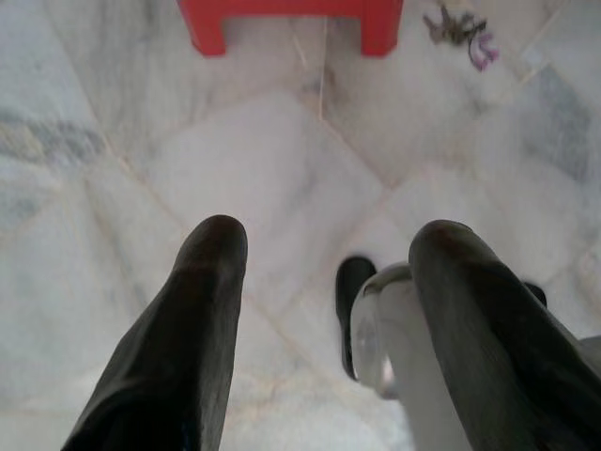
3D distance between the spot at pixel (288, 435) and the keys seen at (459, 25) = 72.3cm
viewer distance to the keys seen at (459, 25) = 62.5cm
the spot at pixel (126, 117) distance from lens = 64.0cm
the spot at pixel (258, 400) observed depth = 61.9cm
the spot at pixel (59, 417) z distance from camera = 63.3cm
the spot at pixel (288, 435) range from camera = 61.6cm
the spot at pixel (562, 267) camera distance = 61.6cm
